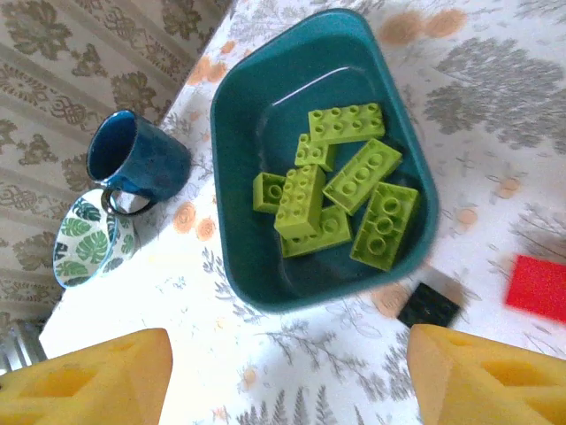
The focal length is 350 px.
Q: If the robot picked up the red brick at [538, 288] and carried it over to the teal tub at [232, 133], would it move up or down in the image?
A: up
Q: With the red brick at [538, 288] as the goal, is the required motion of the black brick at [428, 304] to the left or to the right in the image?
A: right
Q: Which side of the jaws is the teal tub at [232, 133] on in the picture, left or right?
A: left
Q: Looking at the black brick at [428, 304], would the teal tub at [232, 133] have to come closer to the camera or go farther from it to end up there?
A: closer
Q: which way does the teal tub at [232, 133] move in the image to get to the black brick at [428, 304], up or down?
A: down
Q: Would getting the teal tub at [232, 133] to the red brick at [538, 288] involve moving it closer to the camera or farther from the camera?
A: closer
